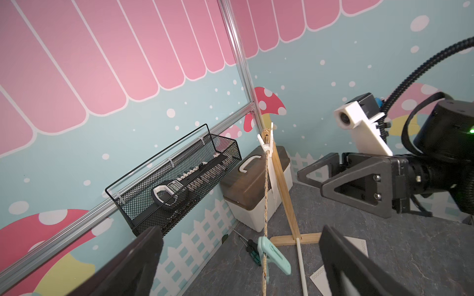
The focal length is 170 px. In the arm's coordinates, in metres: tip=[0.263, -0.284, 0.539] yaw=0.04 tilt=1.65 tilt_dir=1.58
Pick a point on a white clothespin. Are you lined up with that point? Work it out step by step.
White clothespin: pixel (265, 146)
Spot straight below the gripper: below the picture
Gap right in the picture ≈ 0.035 m
Gap up in the picture ≈ 0.261 m
Picture right, in the arm's axes = (cos(yaw), sin(yaw)) = (cos(0.04), sin(0.04)) = (0.999, 0.040)
Picture up, in the arm's axes = (-sin(yaw), cos(yaw)) = (-0.040, 0.999)
Move = gap right × picture right + gap up × picture up = 0.035 × (0.999, 0.040) + 0.261 × (-0.040, 0.999) = (0.025, 0.262) m
Target = tip + move = (0.263, -0.284) + (0.025, 0.262) = (0.288, -0.022) m
Length of the move = √(0.025² + 0.262²) = 0.263 m
Lined up (within 0.02 m)? 0.263 ≥ 0.02, so no
